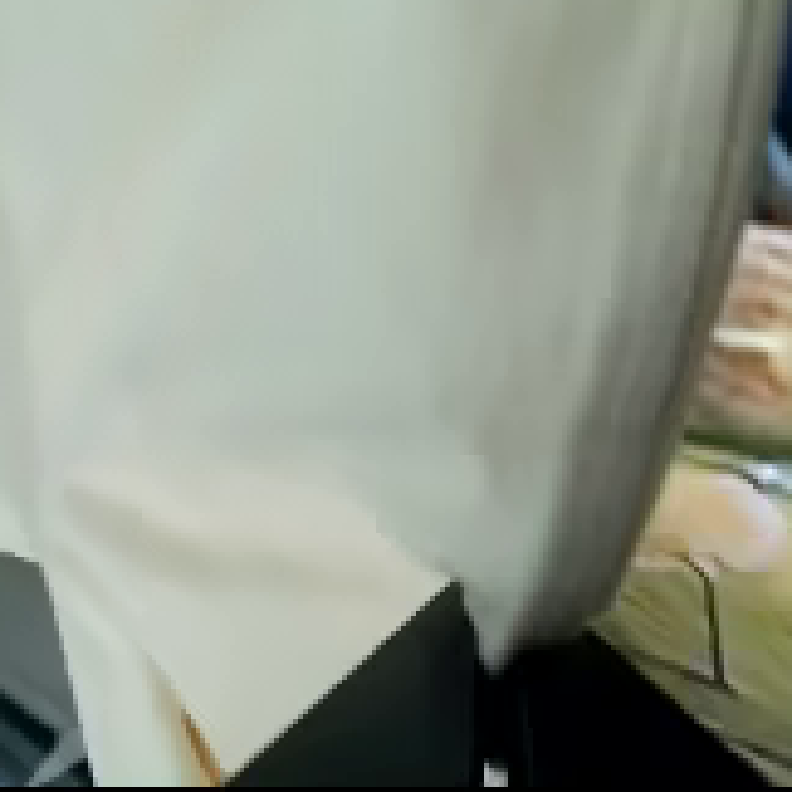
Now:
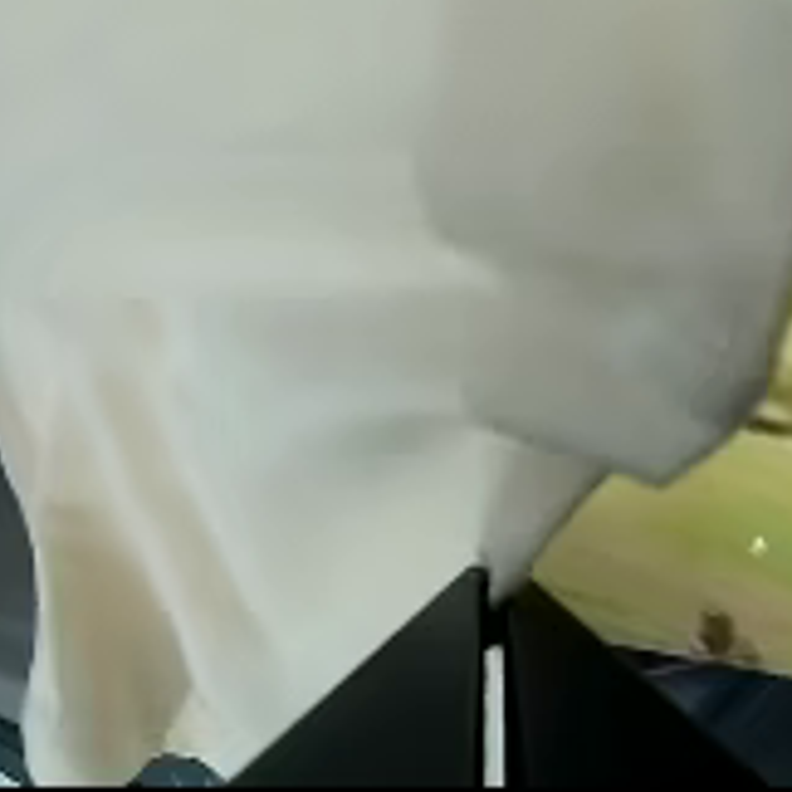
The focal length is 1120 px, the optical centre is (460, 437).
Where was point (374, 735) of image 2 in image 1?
on the gripper
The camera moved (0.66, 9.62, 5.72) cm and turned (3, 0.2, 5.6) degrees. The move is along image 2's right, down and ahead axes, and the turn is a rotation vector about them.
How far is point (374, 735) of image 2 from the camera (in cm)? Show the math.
Match in image 1: it moves with the camera, so can't triangulate
Depth by eye ≈ 11.2 cm
